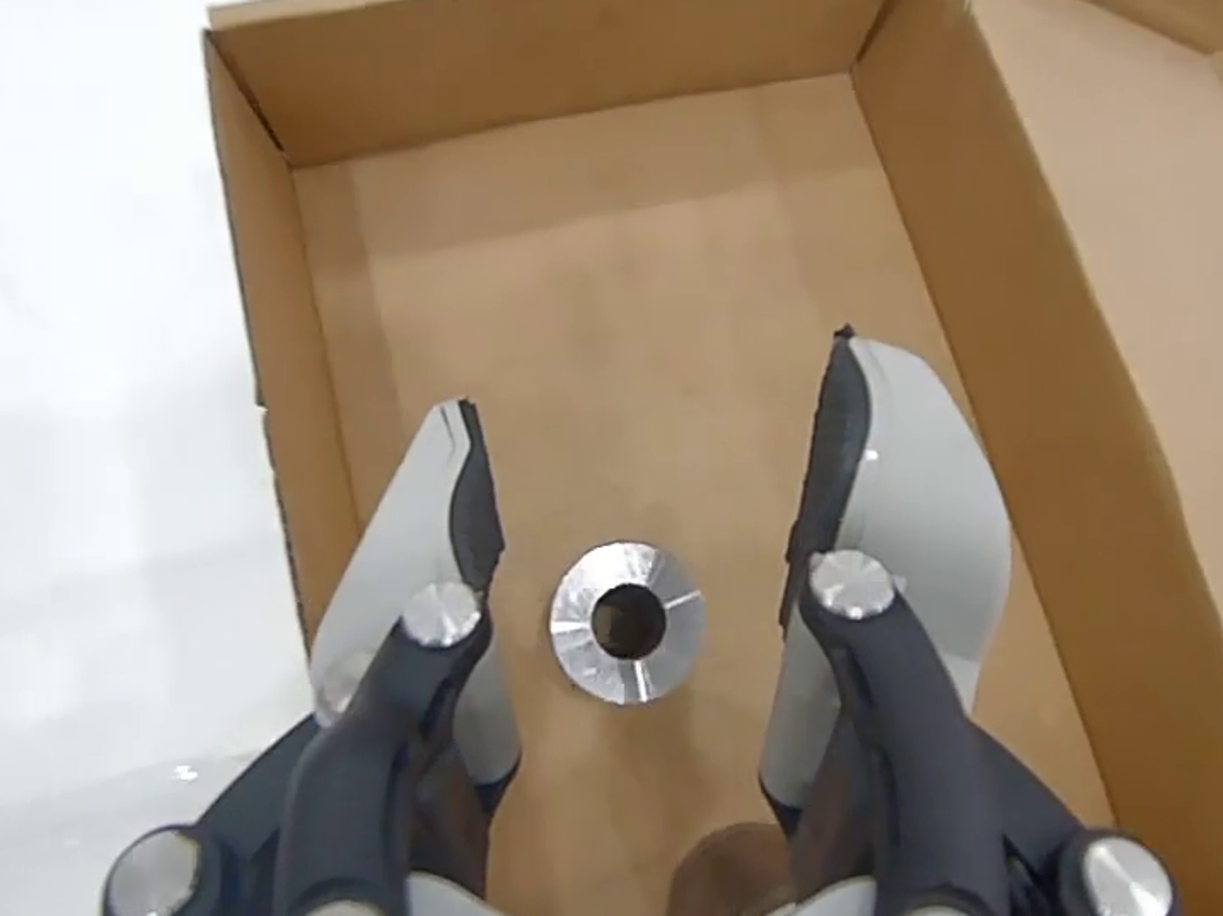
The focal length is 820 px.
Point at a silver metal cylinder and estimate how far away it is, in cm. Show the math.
Pixel: (626, 623)
Edge pixels: (626, 541), (626, 703)
Apparent size = 703 - 541 = 162 px
Physical size ≈ 4.4 cm
Distance from the camera = focal length · physical size / apparent size = 820 · 4.4 / 162 = 22.3 cm
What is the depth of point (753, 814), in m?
0.23
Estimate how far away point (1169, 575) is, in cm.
21.0
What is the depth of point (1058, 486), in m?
0.24
